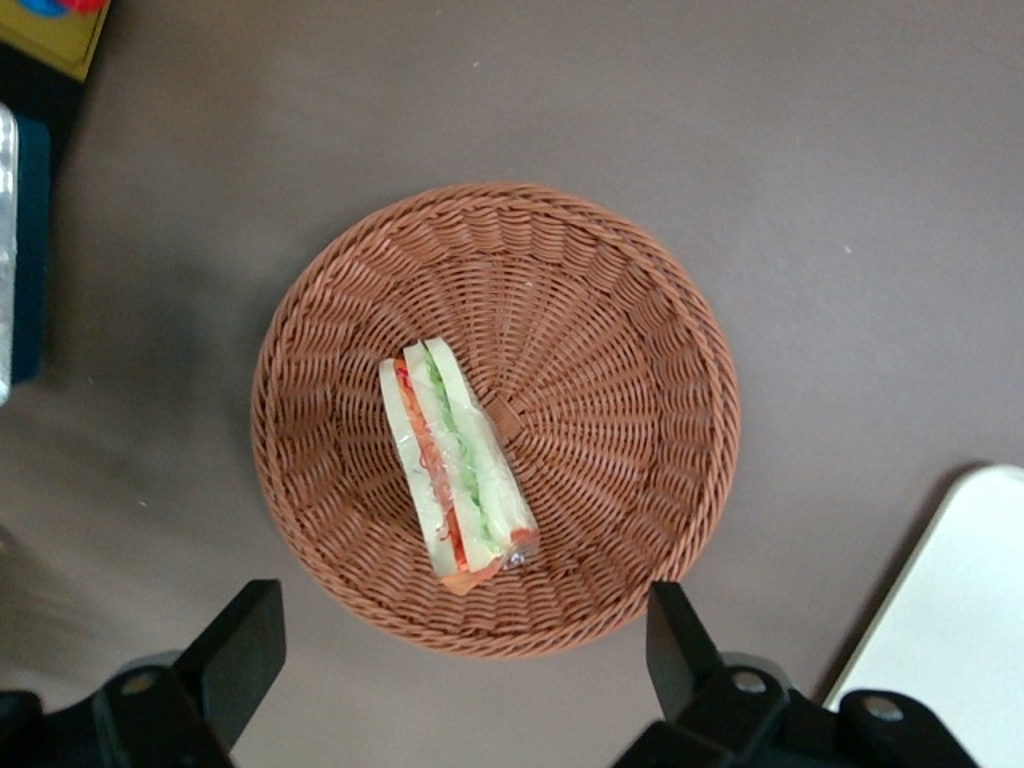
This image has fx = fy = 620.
Q: If one sentence says the cream tray at pixel [960, 607] is not left of centre and another says the cream tray at pixel [960, 607] is not right of centre, which sentence is wrong, the first or the second?
A: The second
Q: Turning the image 90 degrees clockwise, in which half would the cream tray at pixel [960, 607] land, bottom or top?
A: Bottom
